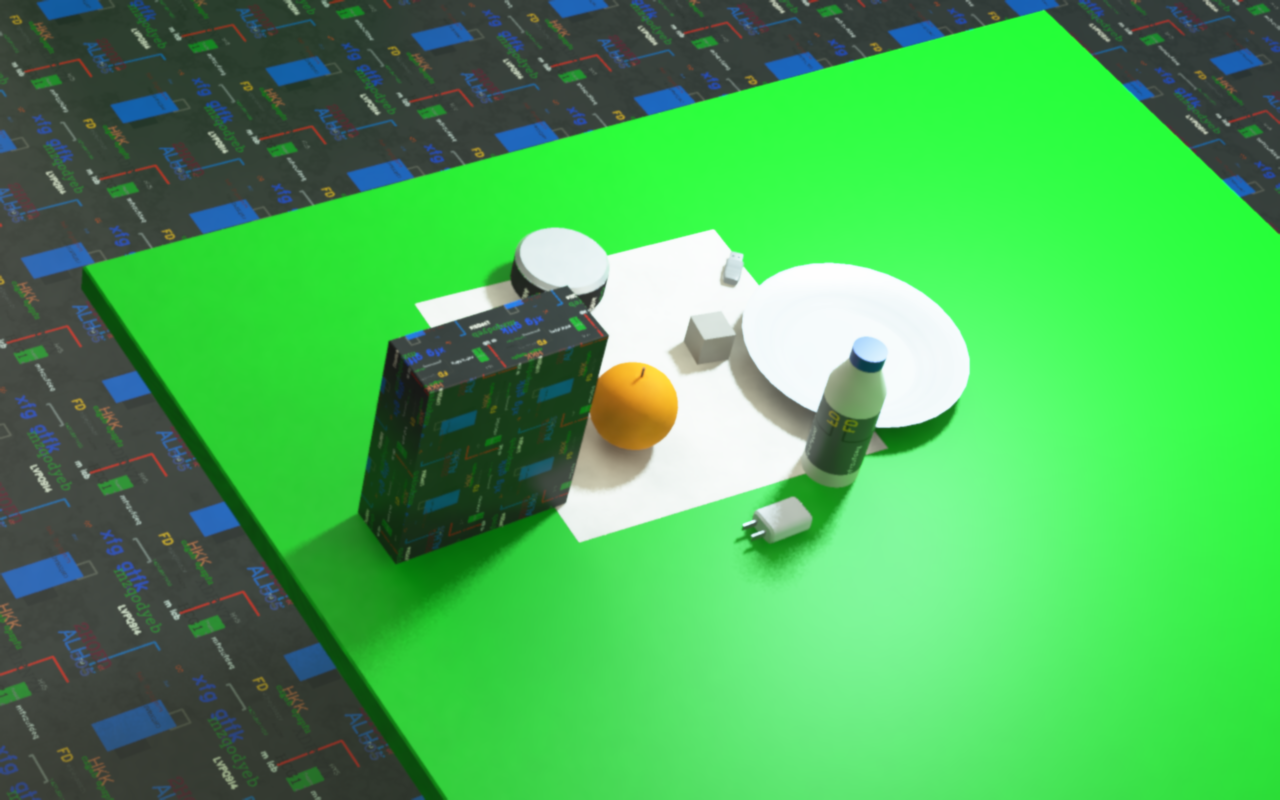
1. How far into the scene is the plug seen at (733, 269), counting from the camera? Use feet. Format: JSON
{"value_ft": 8.1}
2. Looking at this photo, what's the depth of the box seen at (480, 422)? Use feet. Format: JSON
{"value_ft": 6.9}
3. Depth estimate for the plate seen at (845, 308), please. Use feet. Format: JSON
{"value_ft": 8.1}
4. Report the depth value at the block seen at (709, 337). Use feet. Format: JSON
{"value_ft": 7.8}
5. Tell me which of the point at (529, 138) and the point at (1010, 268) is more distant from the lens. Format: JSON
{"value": "point at (529, 138)"}
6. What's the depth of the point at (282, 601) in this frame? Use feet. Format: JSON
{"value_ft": 10.6}
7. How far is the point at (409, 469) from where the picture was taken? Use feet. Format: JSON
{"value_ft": 6.9}
